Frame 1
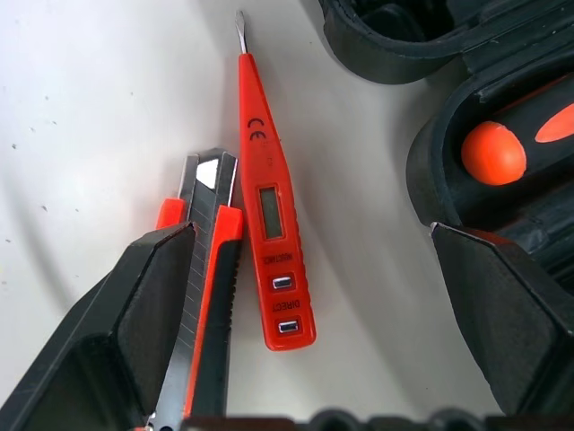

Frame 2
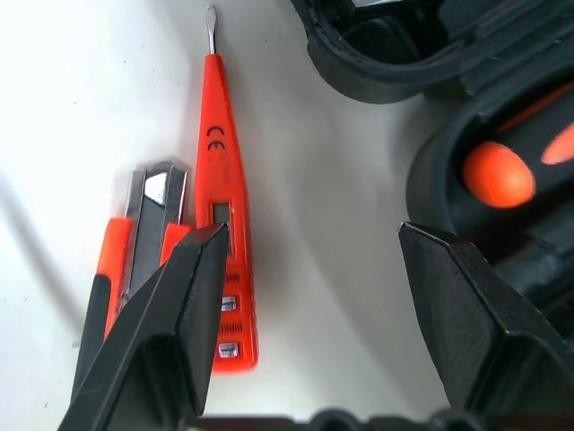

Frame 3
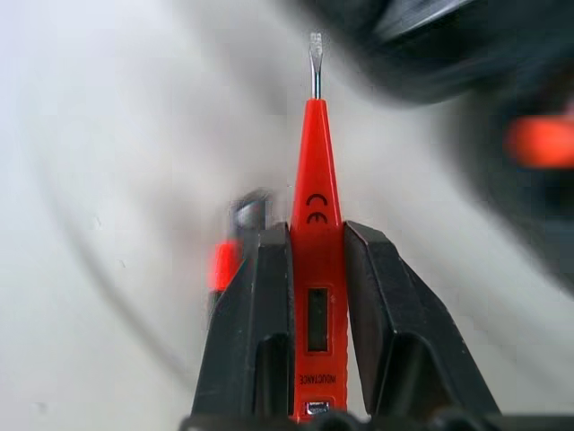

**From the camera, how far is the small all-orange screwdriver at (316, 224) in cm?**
9.4

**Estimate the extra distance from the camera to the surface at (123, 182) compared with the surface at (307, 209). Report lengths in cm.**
6.4

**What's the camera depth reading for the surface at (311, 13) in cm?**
14.2

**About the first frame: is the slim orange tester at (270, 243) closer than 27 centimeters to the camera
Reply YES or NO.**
YES

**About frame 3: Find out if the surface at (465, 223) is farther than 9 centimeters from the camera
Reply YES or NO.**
YES

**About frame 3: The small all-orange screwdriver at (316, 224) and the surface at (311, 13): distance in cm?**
9.6

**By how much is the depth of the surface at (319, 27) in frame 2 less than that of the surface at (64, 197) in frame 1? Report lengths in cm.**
2.9

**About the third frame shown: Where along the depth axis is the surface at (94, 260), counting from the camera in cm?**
15.6

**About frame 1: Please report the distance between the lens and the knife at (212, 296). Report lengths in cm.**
11.5

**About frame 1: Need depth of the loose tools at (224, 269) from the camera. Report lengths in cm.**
11.8

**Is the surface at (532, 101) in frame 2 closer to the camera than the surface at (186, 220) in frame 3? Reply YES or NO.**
YES

